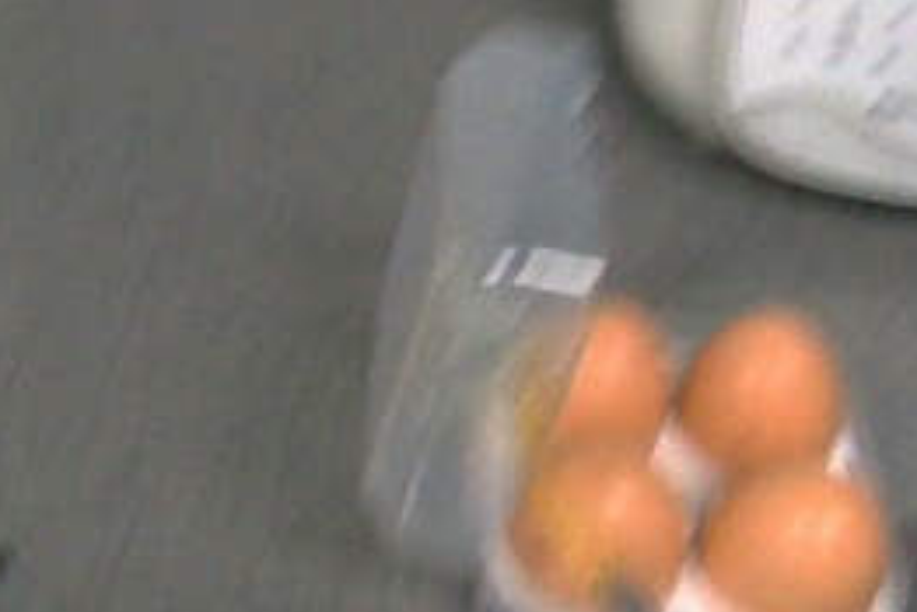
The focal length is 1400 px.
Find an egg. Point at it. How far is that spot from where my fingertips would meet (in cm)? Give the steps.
Where the fingertips would meet: at (495, 423), depth ≈ 10.2 cm
Egg: at (799, 536), depth ≈ 30.9 cm
Forward = object depth - fingertip depth = 30.9 - 10.2 = 20.7 cm
Right of the fingertips ≈ 8.6 cm
Down from the fingertips ≈ 6.9 cm
Straight-line distance = sqrt(forward^2 + right^2 + down^2) = sqrt(20.7^2 + 8.6^2 + 6.9^2) = 23.5 cm
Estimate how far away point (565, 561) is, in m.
0.309
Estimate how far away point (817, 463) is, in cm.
34.2
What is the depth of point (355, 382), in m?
0.410
